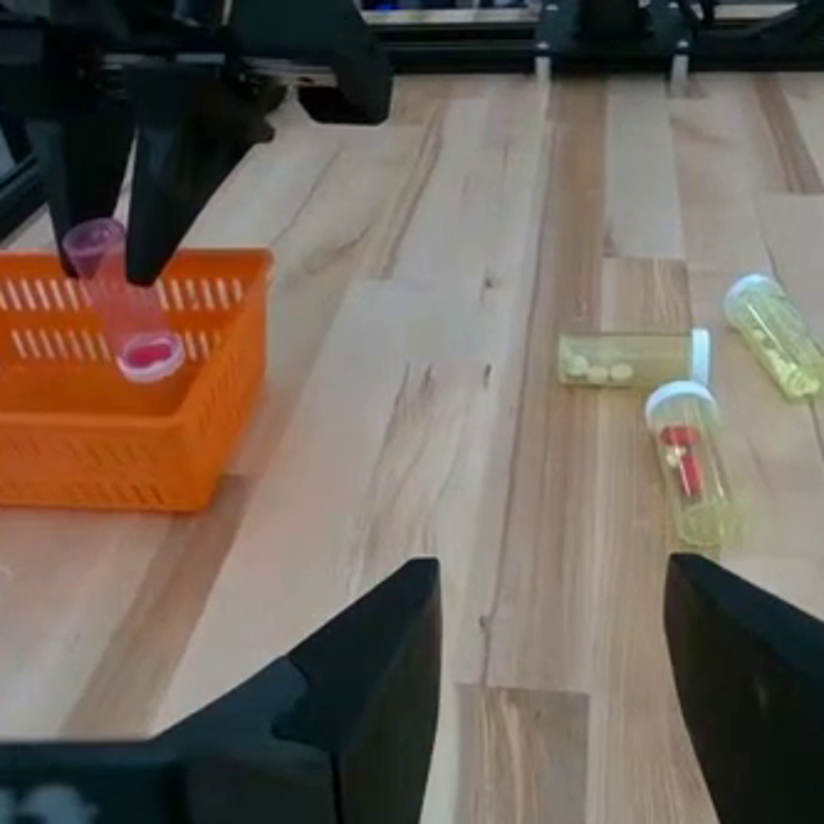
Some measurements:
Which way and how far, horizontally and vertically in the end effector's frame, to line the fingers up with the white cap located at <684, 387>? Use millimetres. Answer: 64 millimetres right and 25 millimetres down
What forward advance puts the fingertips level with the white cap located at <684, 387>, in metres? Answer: 0.201 metres
